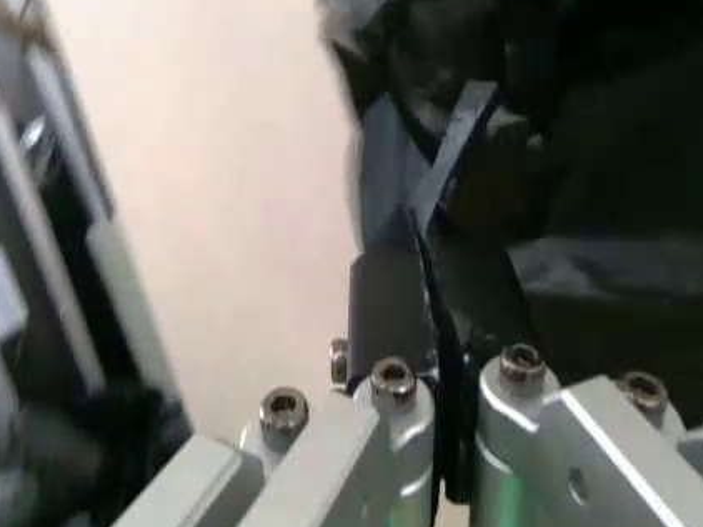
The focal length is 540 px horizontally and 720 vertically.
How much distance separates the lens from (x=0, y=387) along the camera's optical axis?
3.181 ft

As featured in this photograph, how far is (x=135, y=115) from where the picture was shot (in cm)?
60.1

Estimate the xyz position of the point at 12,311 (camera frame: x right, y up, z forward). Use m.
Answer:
(-0.614, -0.064, 0.986)

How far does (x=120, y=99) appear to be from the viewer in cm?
60.7

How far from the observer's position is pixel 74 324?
1.059 metres

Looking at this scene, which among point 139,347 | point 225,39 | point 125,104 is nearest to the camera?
point 225,39

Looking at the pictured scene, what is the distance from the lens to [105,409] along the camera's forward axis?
96.7 centimetres

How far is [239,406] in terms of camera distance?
655 mm

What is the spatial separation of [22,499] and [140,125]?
336 mm

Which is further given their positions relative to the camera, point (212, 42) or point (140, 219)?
point (140, 219)

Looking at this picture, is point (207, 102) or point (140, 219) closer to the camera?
point (207, 102)

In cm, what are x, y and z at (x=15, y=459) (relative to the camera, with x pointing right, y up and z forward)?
(-38.5, -16.7, 63.0)

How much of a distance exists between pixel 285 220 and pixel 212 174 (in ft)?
0.321

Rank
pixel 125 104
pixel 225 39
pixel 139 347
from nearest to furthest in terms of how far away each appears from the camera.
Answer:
pixel 225 39, pixel 125 104, pixel 139 347

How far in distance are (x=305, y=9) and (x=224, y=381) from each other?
0.361m

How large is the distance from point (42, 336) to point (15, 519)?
18.64 inches

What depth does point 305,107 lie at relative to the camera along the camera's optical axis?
0.460m

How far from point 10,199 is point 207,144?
65.3cm

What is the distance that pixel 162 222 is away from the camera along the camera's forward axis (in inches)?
24.84

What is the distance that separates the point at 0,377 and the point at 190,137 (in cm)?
66.3

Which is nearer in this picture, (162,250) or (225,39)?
(225,39)

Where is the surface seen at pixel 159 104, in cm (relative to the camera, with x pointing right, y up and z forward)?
(-20.4, 12.7, 57.1)

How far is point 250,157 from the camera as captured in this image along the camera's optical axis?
1.697 feet
